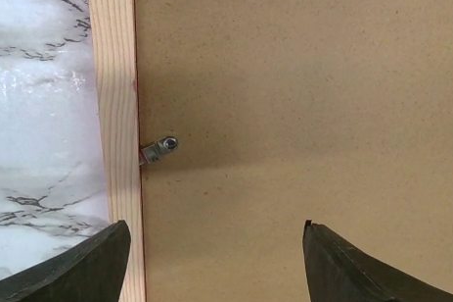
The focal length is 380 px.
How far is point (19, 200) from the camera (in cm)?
18.4
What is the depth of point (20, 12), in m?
0.142
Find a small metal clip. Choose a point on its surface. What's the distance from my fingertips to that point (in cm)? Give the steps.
Where the fingertips would meet: at (219, 233), depth ≈ 14.9 cm
Small metal clip: at (151, 153), depth ≈ 17.6 cm
Ahead = object depth - fingertip depth = 17.6 - 14.9 = 2.7 cm
Right of the fingertips ≈ -3.2 cm
Down from the fingertips ≈ -3.3 cm
Distance = sqrt(ahead^2 + right^2 + down^2) = sqrt(2.7^2 + (-3.2)^2 + (-3.3)^2) = 5.3 cm
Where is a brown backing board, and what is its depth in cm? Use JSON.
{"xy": [355, 89], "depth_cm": 18.0}
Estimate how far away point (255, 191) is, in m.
0.199
